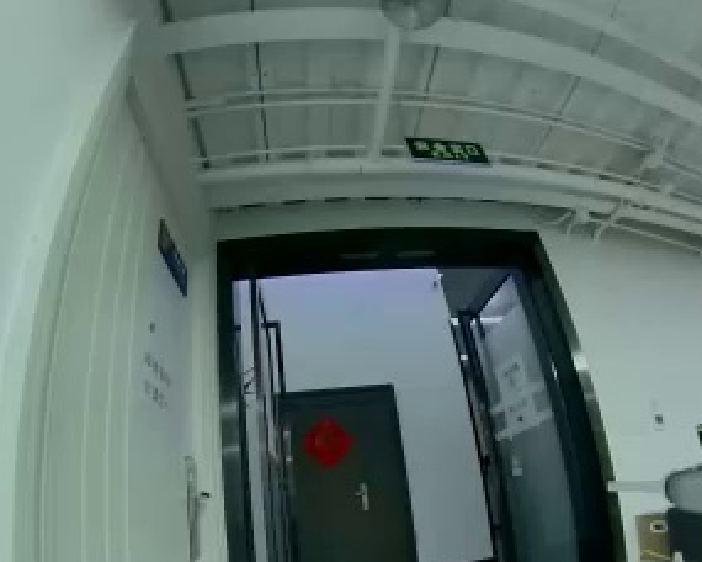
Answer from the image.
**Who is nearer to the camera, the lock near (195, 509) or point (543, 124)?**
The lock near (195, 509) sits closer.

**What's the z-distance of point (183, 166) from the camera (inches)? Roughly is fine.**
Looks like 57 in.

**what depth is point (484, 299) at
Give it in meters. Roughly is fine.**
Approximately 2.64 m.

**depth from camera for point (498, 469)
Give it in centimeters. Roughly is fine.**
That's 214 cm.

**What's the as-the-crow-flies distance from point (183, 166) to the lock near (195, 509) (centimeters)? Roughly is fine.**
Close to 129 cm.

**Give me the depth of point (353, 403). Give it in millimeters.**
Roughly 4165 mm from the viewpoint.

